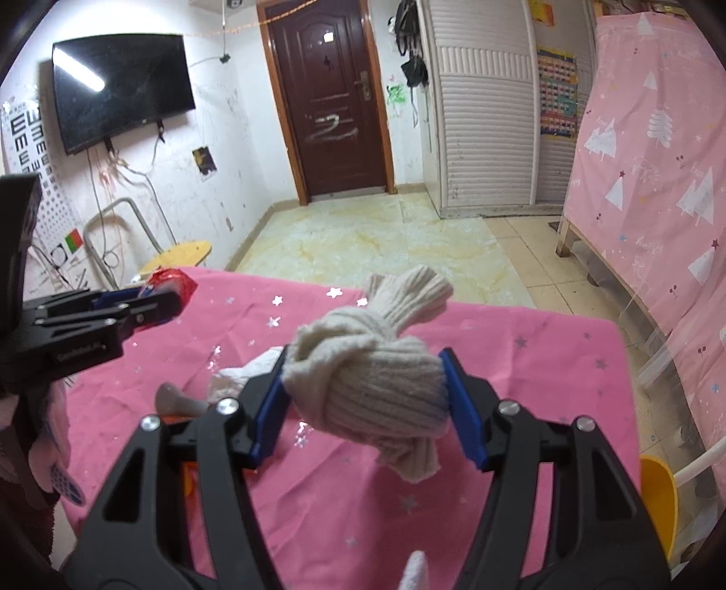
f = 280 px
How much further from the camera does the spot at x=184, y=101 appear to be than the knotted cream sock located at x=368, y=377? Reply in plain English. The spot at x=184, y=101 sits 97.2 centimetres further back.
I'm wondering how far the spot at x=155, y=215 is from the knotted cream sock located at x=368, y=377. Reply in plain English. Estimated: 146.9 centimetres.
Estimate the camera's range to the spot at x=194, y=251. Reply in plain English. I'd say 88.6 centimetres.
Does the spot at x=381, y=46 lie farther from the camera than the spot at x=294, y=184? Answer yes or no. no
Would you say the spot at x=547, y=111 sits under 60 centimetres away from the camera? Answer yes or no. no
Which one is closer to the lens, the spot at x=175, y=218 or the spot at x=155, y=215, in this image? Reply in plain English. That's the spot at x=155, y=215.
